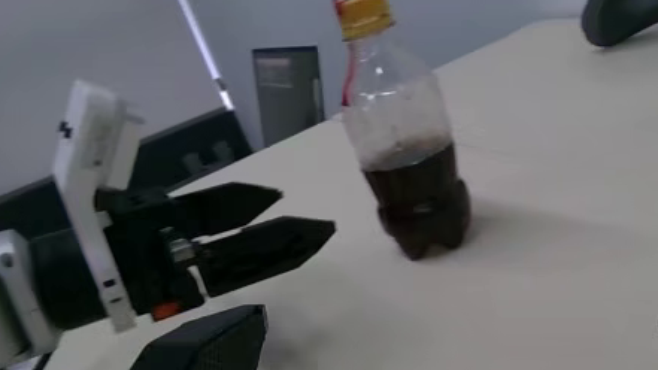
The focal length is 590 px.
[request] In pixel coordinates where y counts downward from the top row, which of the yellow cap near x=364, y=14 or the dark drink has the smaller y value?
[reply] the yellow cap
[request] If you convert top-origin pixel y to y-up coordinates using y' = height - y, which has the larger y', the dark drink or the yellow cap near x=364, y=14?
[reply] the yellow cap
